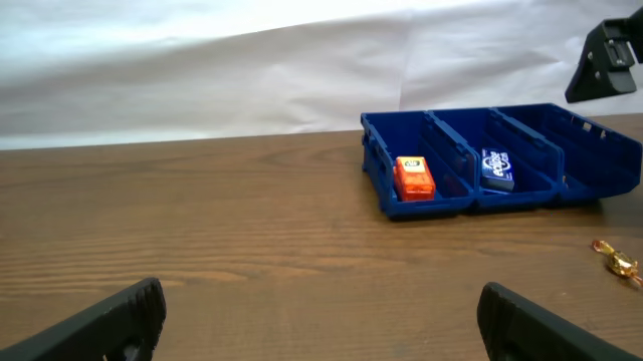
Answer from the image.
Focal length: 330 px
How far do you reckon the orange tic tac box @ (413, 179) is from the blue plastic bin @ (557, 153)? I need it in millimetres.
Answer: 160 millimetres
